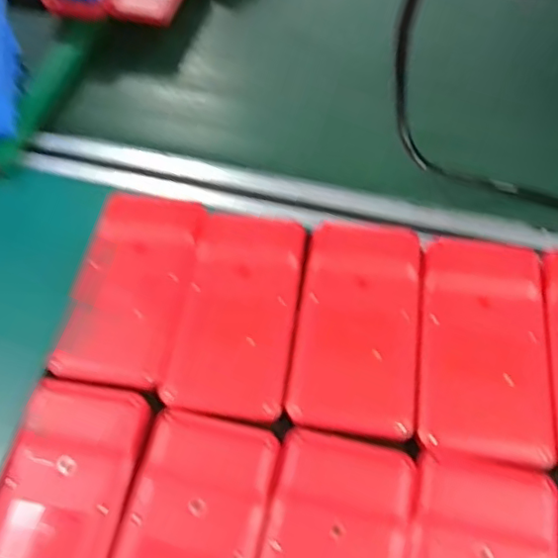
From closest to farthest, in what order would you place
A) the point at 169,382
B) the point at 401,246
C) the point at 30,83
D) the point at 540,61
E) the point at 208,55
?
1. the point at 169,382
2. the point at 401,246
3. the point at 30,83
4. the point at 208,55
5. the point at 540,61

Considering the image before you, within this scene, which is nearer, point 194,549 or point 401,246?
point 194,549

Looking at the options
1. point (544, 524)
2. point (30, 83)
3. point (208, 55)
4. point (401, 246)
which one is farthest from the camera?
point (208, 55)

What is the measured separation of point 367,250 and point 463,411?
0.101 m

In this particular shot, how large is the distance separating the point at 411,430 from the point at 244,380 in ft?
0.279

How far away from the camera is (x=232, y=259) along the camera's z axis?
31.9 centimetres

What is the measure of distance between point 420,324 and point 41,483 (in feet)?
0.680

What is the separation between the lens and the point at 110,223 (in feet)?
1.090

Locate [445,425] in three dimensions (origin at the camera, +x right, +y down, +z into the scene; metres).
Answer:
(0.080, 0.071, 0.268)

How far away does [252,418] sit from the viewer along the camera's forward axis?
274 millimetres

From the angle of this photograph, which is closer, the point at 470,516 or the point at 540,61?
the point at 470,516

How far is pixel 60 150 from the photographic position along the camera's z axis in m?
0.472

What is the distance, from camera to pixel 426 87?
2.774 feet

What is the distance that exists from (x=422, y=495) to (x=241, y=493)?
0.269 ft

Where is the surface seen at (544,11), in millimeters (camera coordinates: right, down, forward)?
(353, -356, 756)

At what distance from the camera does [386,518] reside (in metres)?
0.246

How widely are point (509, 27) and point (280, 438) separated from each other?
73.6 cm

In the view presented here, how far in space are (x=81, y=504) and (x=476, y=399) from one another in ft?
0.643

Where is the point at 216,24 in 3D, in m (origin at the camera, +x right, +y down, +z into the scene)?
(-0.067, -0.267, 0.588)

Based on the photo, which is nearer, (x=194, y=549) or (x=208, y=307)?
(x=194, y=549)

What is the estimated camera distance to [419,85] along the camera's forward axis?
841 millimetres

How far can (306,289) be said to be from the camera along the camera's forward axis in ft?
1.015

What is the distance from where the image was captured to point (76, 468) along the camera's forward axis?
0.872ft
